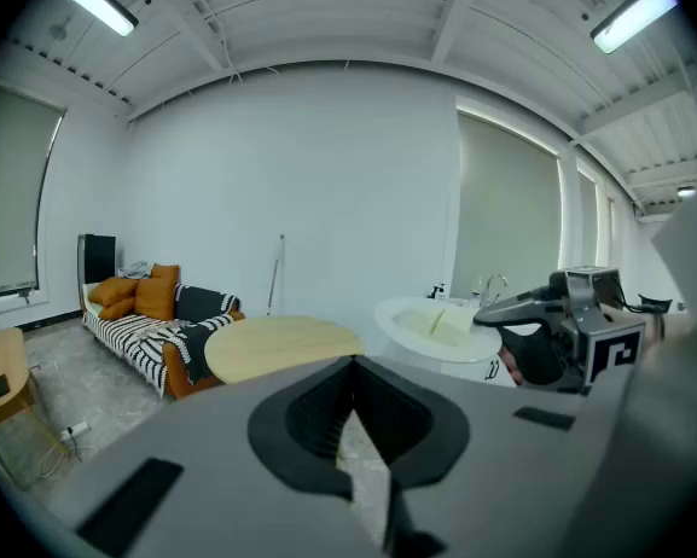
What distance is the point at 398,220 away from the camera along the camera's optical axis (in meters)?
1.178

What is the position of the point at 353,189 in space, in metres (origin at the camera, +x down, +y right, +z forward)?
(-0.618, 0.031, 1.163)

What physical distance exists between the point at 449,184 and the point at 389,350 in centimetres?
132.1

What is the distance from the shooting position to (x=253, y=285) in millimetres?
1296

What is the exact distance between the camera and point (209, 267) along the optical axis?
1.298 metres

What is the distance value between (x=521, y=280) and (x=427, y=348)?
1744 mm

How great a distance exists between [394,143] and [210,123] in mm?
1695

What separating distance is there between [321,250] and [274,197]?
0.529 meters

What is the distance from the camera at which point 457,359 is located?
14.5 cm

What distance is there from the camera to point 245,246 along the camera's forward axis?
1.257 m

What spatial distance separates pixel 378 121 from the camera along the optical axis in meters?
1.076

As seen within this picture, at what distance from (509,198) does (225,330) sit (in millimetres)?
2086

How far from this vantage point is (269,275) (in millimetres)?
1278

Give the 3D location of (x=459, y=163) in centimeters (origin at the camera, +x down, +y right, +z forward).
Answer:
(-86.6, 83.9, 109.0)

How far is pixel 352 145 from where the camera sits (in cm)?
111.7

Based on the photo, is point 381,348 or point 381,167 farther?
point 381,348

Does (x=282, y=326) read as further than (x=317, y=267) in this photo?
No

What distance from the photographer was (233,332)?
656 millimetres

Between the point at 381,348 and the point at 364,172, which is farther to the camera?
the point at 381,348

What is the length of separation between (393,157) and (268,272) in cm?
122.3

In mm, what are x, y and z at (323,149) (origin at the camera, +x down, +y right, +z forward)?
(-937, -190, 1133)
